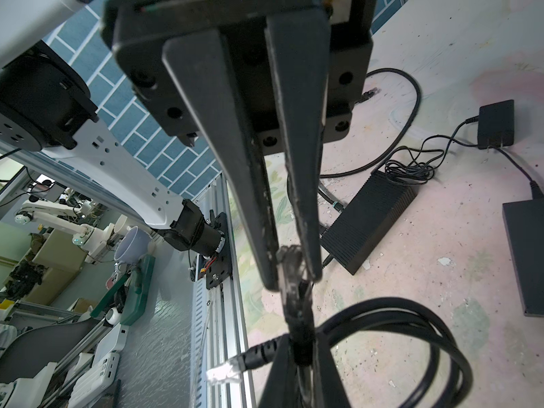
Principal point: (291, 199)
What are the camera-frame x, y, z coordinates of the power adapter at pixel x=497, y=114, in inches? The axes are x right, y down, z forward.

9.8, -4.6, 11.4

